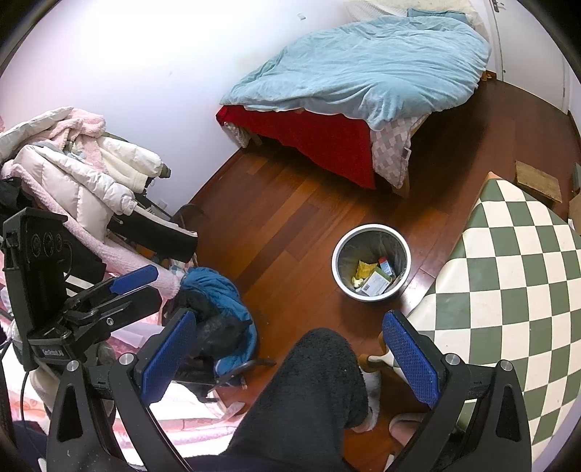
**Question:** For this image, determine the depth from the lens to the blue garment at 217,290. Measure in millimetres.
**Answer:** 1000

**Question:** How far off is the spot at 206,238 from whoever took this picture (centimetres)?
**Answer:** 154.0

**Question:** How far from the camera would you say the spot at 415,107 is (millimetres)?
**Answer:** 523

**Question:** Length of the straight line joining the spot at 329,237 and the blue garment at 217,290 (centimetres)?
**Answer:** 59.2

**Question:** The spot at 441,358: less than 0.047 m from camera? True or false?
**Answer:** false

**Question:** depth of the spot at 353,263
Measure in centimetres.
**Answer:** 80.5

